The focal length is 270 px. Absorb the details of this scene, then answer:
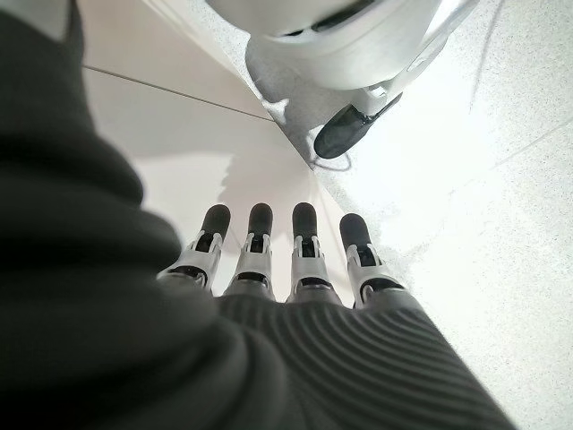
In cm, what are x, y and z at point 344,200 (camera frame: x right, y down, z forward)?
(16.6, -3.5, 54.7)

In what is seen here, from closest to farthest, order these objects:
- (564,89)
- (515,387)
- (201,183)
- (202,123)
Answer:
(201,183) → (202,123) → (564,89) → (515,387)

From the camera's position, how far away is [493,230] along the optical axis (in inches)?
18.90

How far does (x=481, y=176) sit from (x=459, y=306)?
0.833 ft

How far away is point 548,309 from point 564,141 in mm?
301

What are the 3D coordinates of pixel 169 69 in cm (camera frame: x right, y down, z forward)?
(-9.2, -14.6, 26.5)

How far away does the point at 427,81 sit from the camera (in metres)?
0.462

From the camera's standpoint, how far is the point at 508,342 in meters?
0.511

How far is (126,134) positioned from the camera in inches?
6.36

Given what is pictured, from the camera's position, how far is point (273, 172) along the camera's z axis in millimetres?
322

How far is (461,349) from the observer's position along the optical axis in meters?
0.542

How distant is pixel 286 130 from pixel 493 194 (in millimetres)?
389

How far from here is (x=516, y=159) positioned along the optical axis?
44.5cm

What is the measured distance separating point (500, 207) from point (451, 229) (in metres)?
0.084

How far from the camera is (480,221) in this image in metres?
0.483

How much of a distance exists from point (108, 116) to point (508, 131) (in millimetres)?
578

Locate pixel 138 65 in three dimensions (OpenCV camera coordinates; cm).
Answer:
(-10.3, -12.5, 22.1)

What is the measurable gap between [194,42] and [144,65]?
19.3 cm

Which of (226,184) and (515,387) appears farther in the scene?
(515,387)

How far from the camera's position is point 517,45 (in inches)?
16.13

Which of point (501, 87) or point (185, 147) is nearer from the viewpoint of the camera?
point (185, 147)

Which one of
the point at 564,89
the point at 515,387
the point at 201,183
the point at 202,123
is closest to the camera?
the point at 201,183
